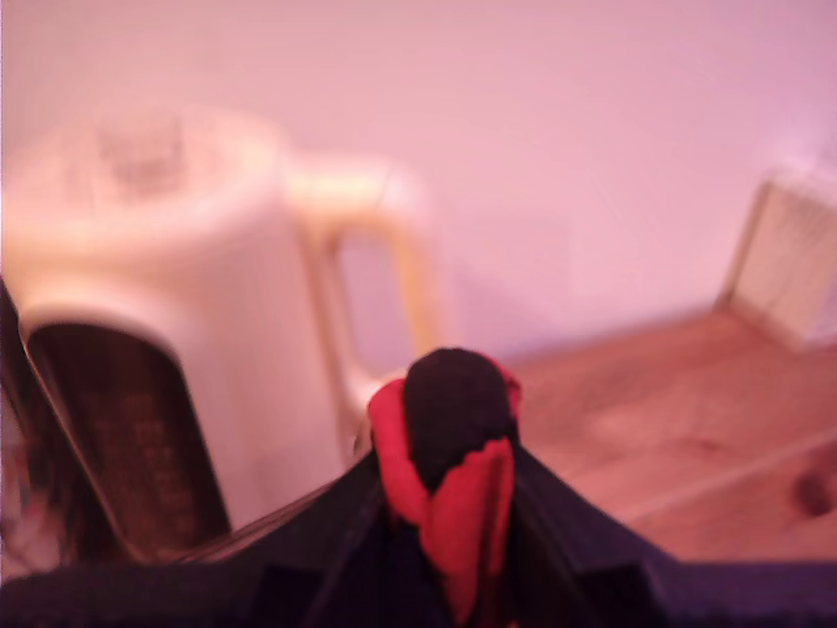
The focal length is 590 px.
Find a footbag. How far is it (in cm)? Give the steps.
Position in the image: (447, 450)
Opposite edges: (438, 585), (445, 349)
Apparent size = √((445 − 438)² + (585 − 349)²) = 236 px
True size ≈ 4.0 cm
Depth = focal length × true size ÷ apparent size = 590 × 4.0 ÷ 236 = 10.0 cm
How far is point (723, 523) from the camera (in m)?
0.417
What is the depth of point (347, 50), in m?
0.364
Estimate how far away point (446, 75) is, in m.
0.393
